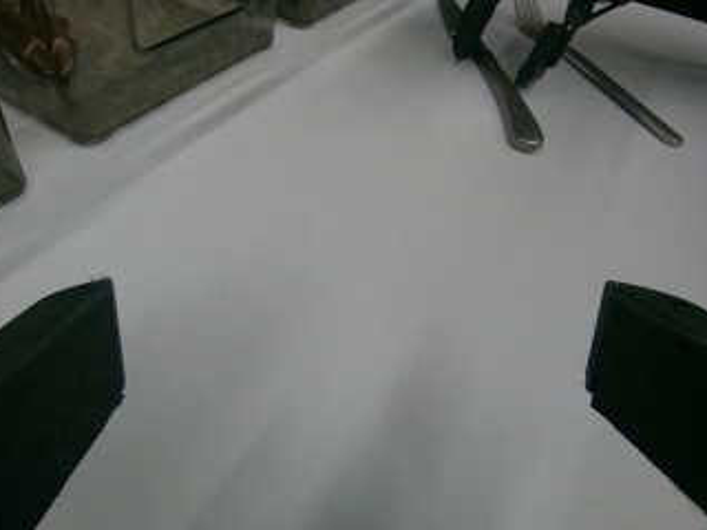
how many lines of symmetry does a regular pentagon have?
five lines
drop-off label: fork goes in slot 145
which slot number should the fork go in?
it should go in slot 145.
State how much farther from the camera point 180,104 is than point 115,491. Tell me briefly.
by 0.118 meters
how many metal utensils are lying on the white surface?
there are two metal utensils.
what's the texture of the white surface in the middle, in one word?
smooth
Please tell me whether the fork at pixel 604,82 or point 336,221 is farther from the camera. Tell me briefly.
I'd go with the fork at pixel 604,82.
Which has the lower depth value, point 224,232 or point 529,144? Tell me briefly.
Point 224,232, it seems.
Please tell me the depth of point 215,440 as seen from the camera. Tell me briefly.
0.137 meters from the camera.
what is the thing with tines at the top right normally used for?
it's used for picking up food and eating it.
